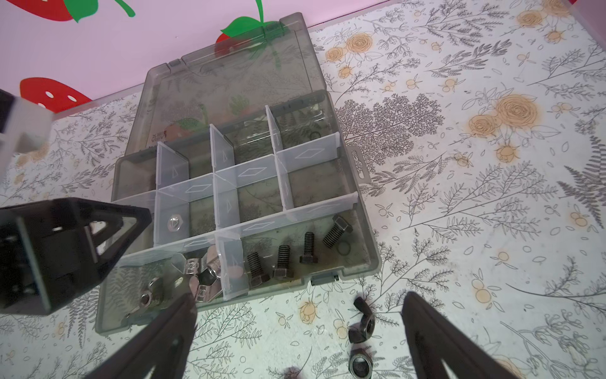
- How do the surface at (208, 224) and the surface at (461, 277) compare, which is closer to the camera? Use a full sentence.
- For the surface at (208, 224) versus the surface at (461, 277), closer to the camera is the surface at (461, 277).
- How far from the camera would you say the surface at (430, 242) is, in millimetres? Use a full sentence.
- The estimated depth of the surface at (430, 242) from the camera is 226 mm.
- i need the depth for the surface at (276, 53)
In millimetres, please. Use a full sentence.
- The distance between the lens and the surface at (276, 53) is 361 mm.
- The surface at (537, 247) is how far from the camera, in millimetres? Use a full sentence.
- Relative to the camera, the surface at (537, 247) sits at a depth of 206 mm.
- What's the z-distance of the surface at (162, 199) from the camera, in millimetres? Use a full sentence.
- The distance between the lens and the surface at (162, 199) is 251 mm.
